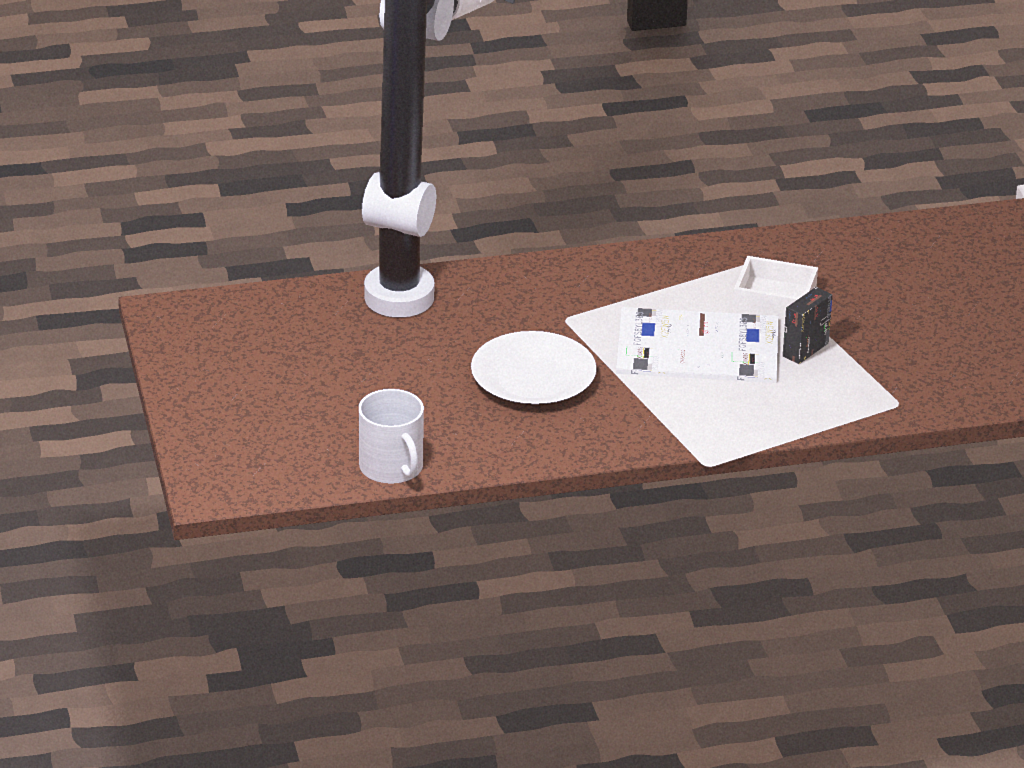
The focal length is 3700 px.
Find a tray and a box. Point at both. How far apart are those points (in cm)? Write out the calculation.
Tray: pixel (772, 285), depth ≈ 557.0 cm
Box: pixel (807, 325), depth ≈ 538.0 cm
Gap in the image plane ≈ 7.3 cm
Depth gap = 557.0 - 538.0 = 19.0 cm
Straight-line distance = √(gap in the image plane² + depth gap²) = √(7.3² + 19.0²) = 20.4 cm
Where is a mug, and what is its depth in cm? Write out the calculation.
Position in the image: (391, 436)
Edge pixels: (390, 389), (390, 482)
Size in the image = 482 - 389 = 93 px
Actual size ≈ 13.2 cm
Distance from the camera = focal length · actual size / size in the image = 3700 · 13.2 / 93 = 525.2 cm
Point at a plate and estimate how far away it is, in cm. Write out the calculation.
Position in the image: (533, 367)
Edge pixels: (471, 367), (595, 367)
Size in the image = 595 - 471 = 124 px
Actual size ≈ 17.9 cm
Distance from the camera = focal length · actual size / size in the image = 3700 · 17.9 / 124 = 534.1 cm
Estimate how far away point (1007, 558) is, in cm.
626.8
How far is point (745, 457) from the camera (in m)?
5.230
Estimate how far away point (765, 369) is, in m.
5.381
